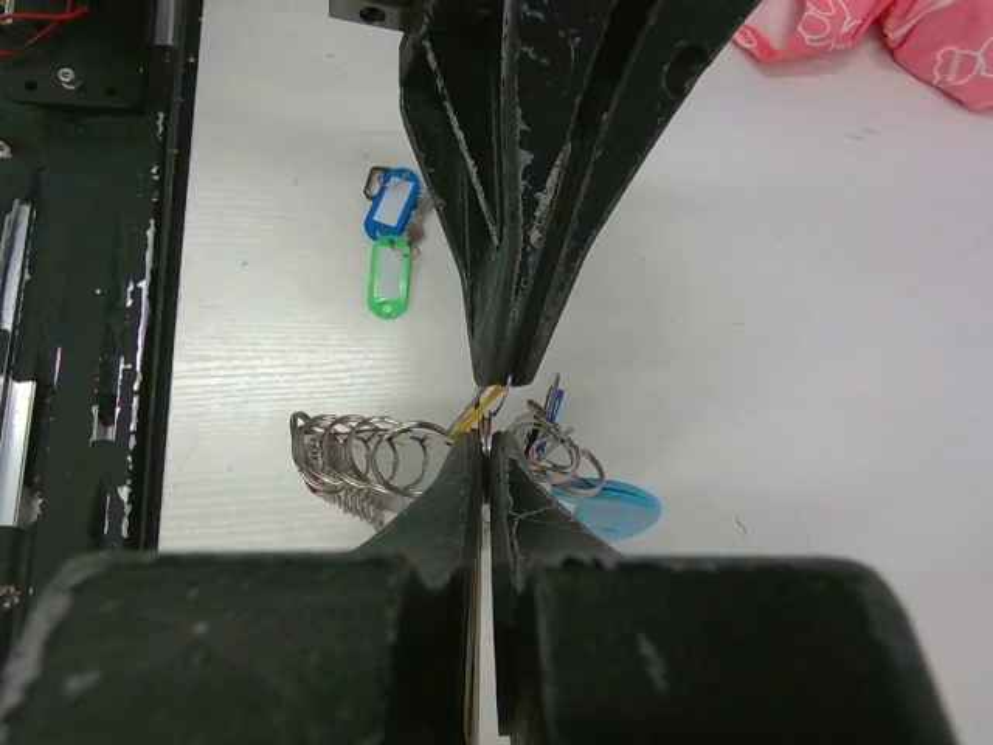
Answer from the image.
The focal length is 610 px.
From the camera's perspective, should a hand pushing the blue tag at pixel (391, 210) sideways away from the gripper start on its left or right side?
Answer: Right
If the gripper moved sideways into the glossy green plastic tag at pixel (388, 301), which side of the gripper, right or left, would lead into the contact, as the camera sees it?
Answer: Left
